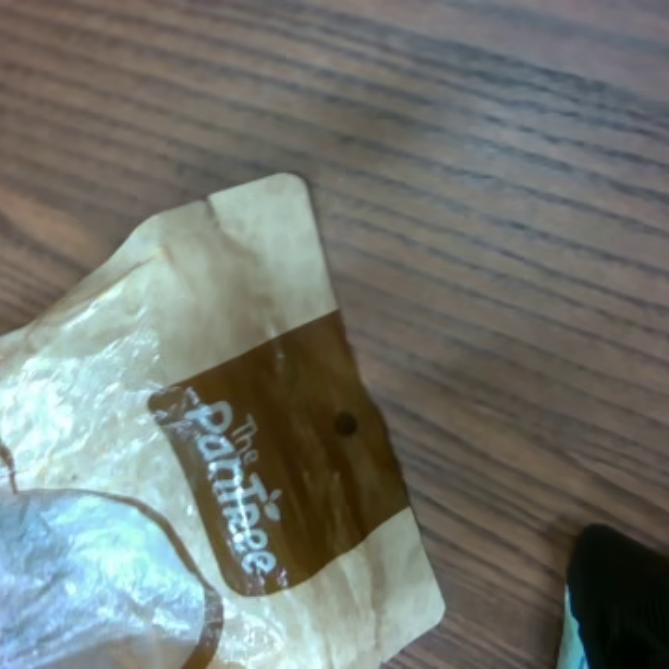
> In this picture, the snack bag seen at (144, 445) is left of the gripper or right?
Left.
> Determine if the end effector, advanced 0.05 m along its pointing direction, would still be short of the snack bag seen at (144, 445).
Yes.
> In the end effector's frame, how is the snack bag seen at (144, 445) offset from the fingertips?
Left 0.040 m, then down 0.031 m, then forward 0.073 m.
